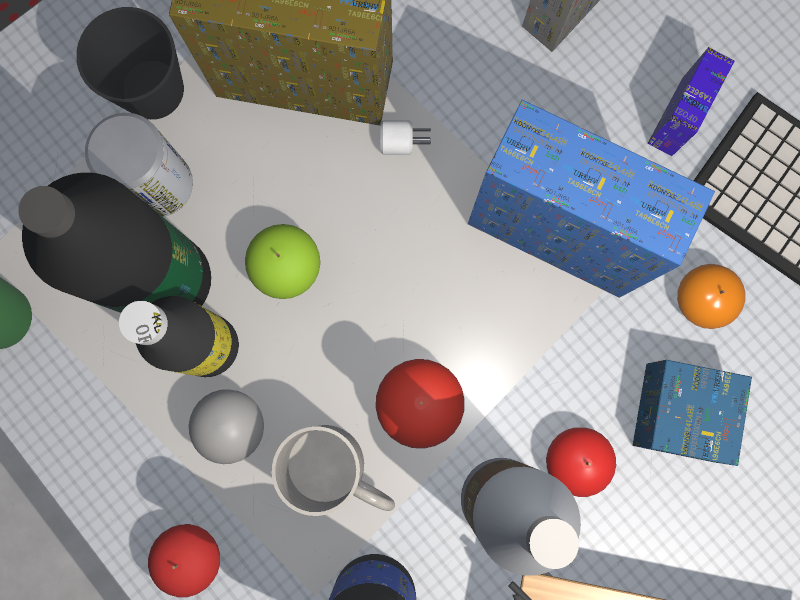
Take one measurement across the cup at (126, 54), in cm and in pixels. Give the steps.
True size ≈ 9.9 cm
Opposite edges: (83, 31), (183, 86)
Apparent size = sqrt((183 - 83)^2 + (86 - 31)^2) = 114 px
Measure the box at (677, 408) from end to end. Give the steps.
True size ≈ 9.2 cm
Opposite edges: (640, 402), (744, 420)
Apparent size = sqrt((744 - 640)^2 + (420 - 402)^2) = 106 px
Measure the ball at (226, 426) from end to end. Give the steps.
True size ≈ 6.5 cm
Opposite edges: (226, 389), (226, 463)
Apparent size = 463 - 389 = 74 px
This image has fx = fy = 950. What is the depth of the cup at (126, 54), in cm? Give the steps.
Depth = focal length * true size / apparent size = 950 * 9.9 / 114 = 82.5 cm
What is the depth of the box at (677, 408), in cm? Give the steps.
Depth = focal length * true size / apparent size = 950 * 9.2 / 106 = 82.5 cm
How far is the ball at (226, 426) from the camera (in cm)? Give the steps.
Depth = focal length * true size / apparent size = 950 * 6.5 / 74 = 83.4 cm
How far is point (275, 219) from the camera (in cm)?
90.7
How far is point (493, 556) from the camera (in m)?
0.684
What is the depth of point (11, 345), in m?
0.888
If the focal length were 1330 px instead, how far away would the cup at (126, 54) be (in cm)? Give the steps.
Depth = focal length * true size / apparent size = 1330 * 9.9 / 114 = 115.5 cm
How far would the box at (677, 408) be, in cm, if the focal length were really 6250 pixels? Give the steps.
Depth = focal length * true size / apparent size = 6250 * 9.2 / 106 = 542.5 cm
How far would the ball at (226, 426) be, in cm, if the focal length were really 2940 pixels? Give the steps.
Depth = focal length * true size / apparent size = 2940 * 6.5 / 74 = 258.2 cm
